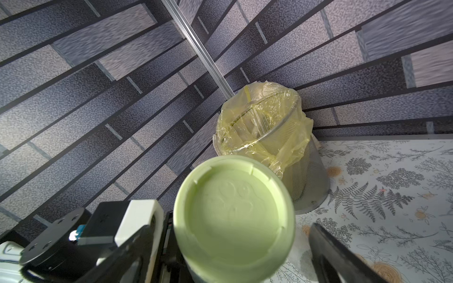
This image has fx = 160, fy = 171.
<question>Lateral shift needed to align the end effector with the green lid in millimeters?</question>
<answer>right: 3 mm</answer>
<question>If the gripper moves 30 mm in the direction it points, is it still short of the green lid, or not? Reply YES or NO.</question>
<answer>NO</answer>
